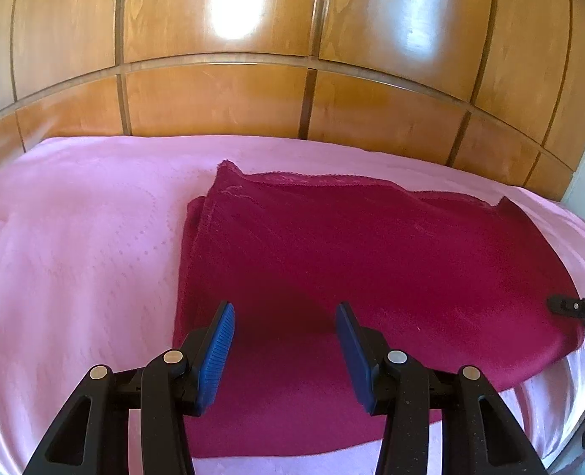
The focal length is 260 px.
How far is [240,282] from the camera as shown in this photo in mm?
169

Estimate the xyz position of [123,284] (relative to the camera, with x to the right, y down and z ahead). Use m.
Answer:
(-0.144, 0.039, 0.187)

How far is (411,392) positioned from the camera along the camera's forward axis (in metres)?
0.060

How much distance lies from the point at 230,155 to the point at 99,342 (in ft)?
1.035

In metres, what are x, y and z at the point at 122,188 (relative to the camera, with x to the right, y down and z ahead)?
(-0.222, -0.066, 0.285)

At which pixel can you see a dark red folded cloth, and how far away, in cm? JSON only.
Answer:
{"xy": [370, 258], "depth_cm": 19.8}

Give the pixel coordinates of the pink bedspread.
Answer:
[53,258]

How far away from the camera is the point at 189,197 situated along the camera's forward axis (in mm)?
284

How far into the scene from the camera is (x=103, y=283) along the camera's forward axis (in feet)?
0.598

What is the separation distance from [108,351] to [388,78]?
60.4cm

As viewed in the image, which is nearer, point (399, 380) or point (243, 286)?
point (399, 380)

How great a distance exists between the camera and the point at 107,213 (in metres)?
0.247

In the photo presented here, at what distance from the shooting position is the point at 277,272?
180 mm

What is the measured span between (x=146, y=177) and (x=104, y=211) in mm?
81

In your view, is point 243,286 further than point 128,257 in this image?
No

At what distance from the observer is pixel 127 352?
0.144m

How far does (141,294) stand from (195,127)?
0.397 meters

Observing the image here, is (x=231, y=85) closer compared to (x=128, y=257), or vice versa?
(x=128, y=257)

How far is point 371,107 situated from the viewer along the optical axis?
0.480 m
